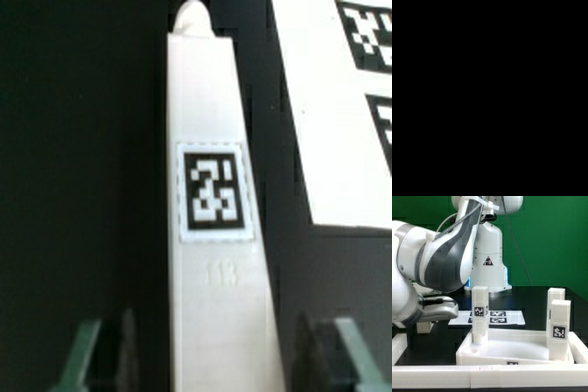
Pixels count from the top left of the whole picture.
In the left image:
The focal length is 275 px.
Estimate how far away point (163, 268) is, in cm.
11.7
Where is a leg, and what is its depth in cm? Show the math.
Position in the image: (219, 263)
Endpoints: (168, 203), (255, 194)
Size in the image = √((255 − 168)² + (203 − 194)²) = 87 px
Real size ≈ 3.0 cm
Depth = focal length × real size ÷ size in the image = 275 × 3.0 ÷ 87 = 9.5 cm
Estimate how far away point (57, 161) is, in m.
0.132
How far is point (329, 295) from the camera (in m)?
0.122
